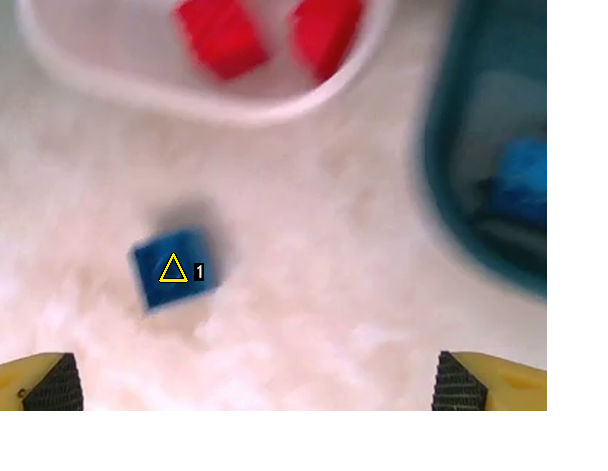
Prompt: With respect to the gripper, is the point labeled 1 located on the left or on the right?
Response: Left

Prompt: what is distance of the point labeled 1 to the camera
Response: 267mm

